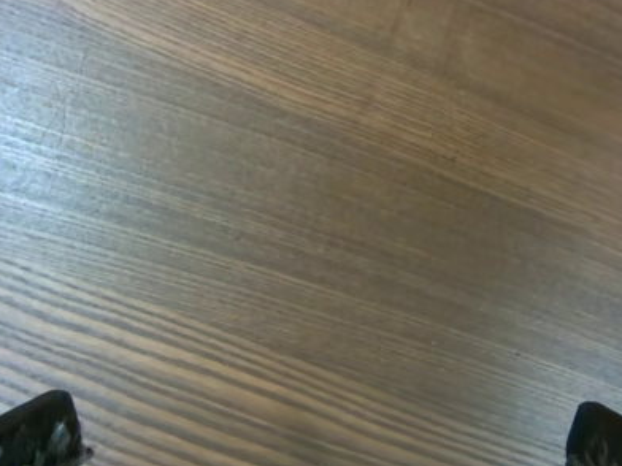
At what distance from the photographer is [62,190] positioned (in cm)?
25.2

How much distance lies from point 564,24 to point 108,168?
0.275m

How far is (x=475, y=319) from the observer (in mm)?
276

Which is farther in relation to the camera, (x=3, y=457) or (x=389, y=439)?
(x=389, y=439)

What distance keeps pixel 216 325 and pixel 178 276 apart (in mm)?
31

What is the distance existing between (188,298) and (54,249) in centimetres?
6.6

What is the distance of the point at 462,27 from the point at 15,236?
10.31 inches

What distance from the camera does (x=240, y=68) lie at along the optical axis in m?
0.273

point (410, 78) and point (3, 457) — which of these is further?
point (410, 78)

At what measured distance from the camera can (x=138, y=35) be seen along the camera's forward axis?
0.875ft

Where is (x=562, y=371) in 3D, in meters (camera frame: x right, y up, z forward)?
(0.141, -0.078, 0.280)

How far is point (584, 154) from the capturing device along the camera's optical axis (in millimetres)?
298

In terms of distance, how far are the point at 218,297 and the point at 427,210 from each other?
0.120 m

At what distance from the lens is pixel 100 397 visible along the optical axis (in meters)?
0.243

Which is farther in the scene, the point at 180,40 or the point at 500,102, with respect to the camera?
the point at 500,102

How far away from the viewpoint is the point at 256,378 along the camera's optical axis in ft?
0.836

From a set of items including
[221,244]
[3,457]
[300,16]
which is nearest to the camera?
[3,457]

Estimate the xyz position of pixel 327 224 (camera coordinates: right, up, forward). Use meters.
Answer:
(0.009, 0.004, 0.270)

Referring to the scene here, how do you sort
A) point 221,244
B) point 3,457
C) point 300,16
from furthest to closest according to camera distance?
point 300,16
point 221,244
point 3,457

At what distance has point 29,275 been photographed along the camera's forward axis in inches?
9.64

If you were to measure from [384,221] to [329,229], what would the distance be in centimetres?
3.1

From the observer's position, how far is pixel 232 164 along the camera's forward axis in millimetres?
266

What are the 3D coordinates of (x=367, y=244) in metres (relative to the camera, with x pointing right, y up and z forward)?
(0.030, -0.006, 0.272)
